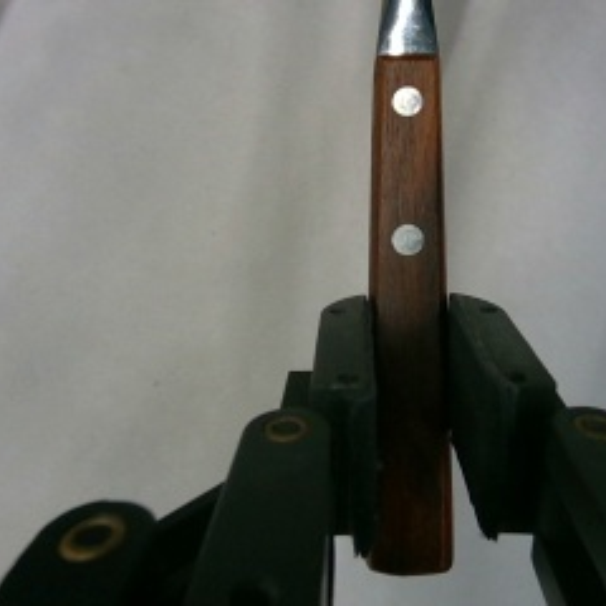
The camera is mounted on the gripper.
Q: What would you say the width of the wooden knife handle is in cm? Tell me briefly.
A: 1.1 centimetres, roughly.
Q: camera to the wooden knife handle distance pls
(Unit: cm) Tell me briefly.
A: Roughly 8.5 centimetres from the viewpoint.
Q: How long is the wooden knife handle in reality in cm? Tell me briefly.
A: I'd say 8.3 centimetres.
